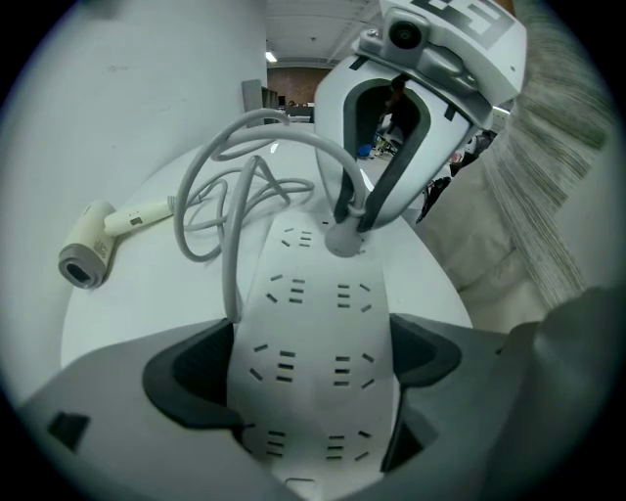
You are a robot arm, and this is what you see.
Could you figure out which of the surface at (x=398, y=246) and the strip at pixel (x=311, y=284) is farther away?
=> The surface at (x=398, y=246).
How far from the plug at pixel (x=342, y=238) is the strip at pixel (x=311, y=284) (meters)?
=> 0.040 m.
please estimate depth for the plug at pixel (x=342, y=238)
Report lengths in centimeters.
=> 10.7 cm.
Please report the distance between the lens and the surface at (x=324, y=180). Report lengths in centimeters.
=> 7.6 cm.
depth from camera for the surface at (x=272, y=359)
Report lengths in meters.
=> 0.070 m.
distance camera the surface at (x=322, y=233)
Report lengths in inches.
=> 4.7 in.
